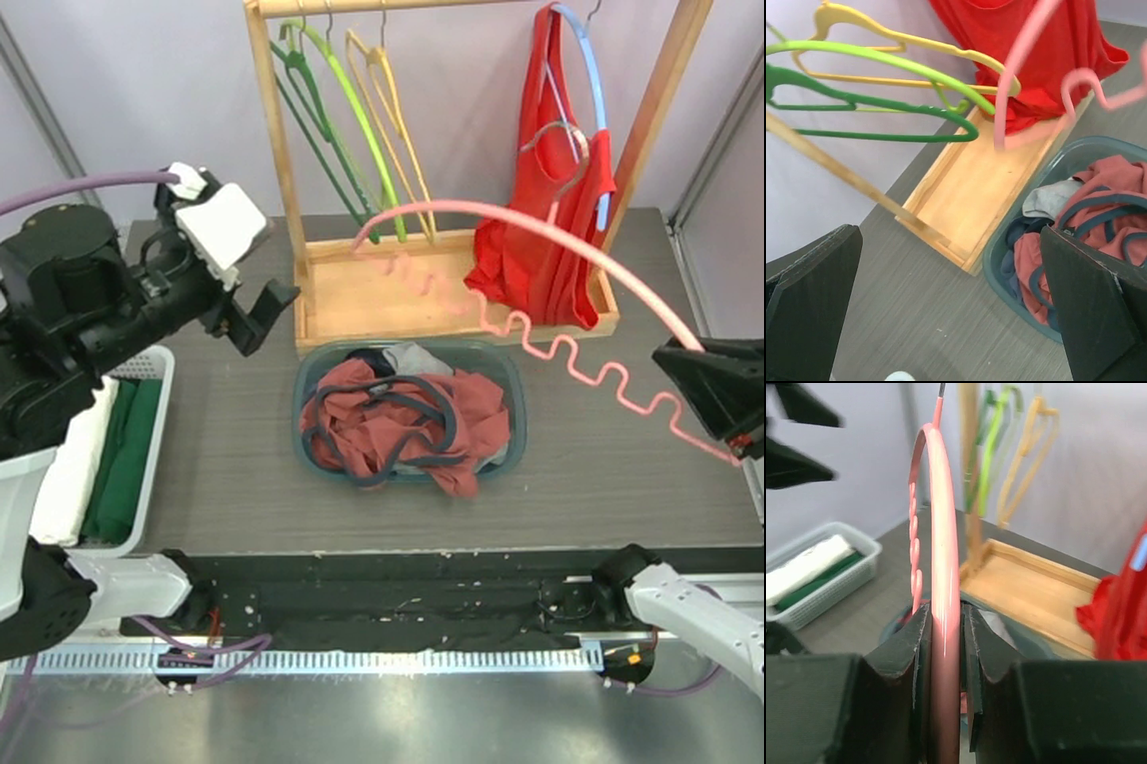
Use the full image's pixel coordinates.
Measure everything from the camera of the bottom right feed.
**Depth estimate for point (830, 517), please. I need it in mm.**
1001 mm

**If I'm looking through this camera, how far away is point (1001, 593), in mm?**
859 mm

**does point (1070, 593) sit closer to the lens than point (977, 406) does
Yes or no?**
No

**What's the distance from my viewpoint to point (812, 723), in mm?**
30 mm

